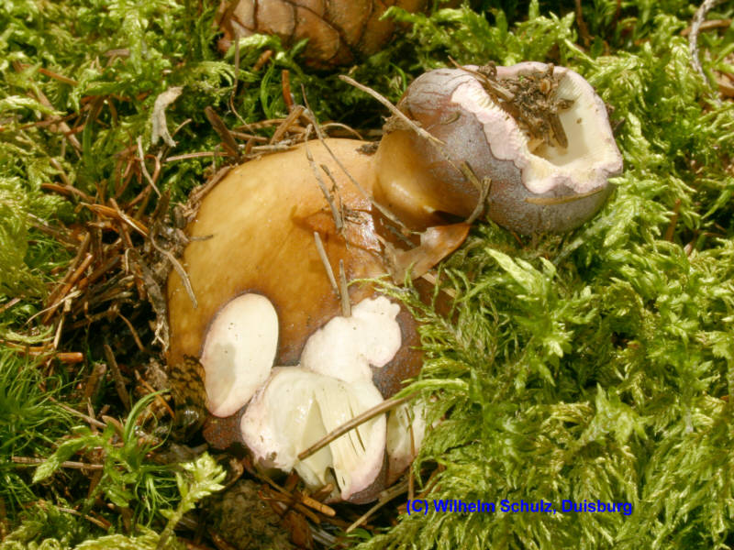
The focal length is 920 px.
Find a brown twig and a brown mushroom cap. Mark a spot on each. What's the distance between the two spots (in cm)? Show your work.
Brown twig: at (62, 465), depth ≈ 19.7 cm
Brown mushroom cap: at (283, 253), depth ≈ 19.1 cm
Offset across the image ≈ 6.6 cm
Depth offset = 19.7 - 19.1 = 0.6 cm
Straight-line distance = √(offset across the image² + depth offset²) = √(6.6² + 0.6²) = 6.6 cm
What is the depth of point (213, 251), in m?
0.199
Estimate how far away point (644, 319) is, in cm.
19.4
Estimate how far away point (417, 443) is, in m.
0.187
